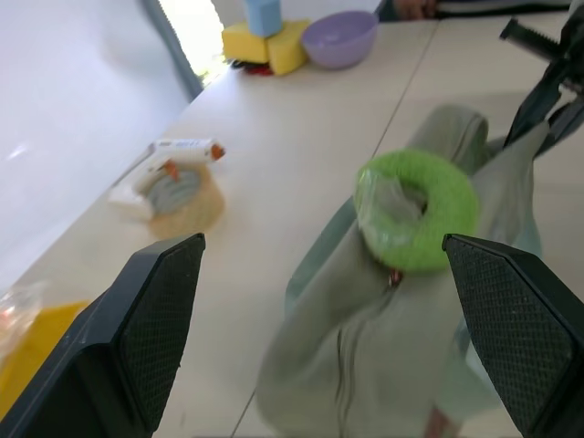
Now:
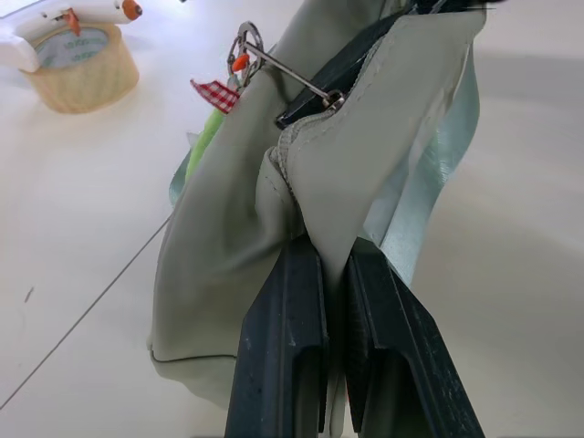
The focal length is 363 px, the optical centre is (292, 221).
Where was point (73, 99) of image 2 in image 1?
[179, 233]
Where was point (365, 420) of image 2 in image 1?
on the gripper
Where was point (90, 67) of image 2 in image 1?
[191, 207]
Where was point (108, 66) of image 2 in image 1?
[203, 201]
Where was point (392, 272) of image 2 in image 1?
on the gripper
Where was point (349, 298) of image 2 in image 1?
on the gripper
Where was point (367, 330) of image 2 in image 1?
on the gripper
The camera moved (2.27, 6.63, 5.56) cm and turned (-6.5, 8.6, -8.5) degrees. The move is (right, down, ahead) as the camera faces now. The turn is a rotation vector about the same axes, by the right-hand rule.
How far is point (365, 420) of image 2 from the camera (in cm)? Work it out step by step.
Same point in image 1: it moves with the camera, so can't triangulate
Depth by eye ≈ 6.6 cm
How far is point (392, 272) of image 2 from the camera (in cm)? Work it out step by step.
Same point in image 1: it moves with the camera, so can't triangulate
Depth by eye ≈ 7.0 cm
